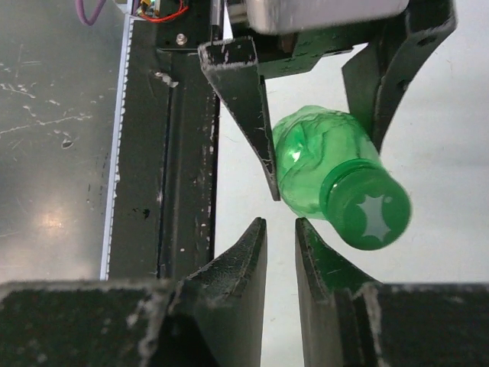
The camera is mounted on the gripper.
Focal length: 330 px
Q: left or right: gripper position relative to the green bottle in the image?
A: left
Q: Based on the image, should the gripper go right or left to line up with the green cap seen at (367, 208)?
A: right
